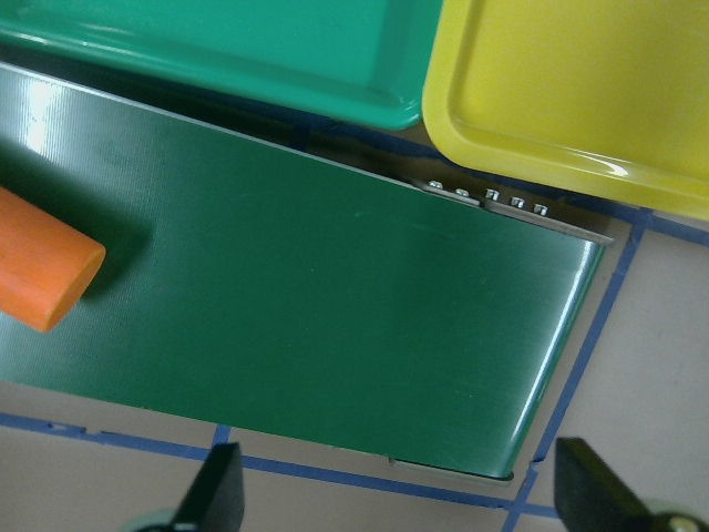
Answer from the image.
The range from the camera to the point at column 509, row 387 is 29 centimeters.
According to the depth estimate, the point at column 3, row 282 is 21 centimeters from the camera.
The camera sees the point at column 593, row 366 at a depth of 38 centimeters.
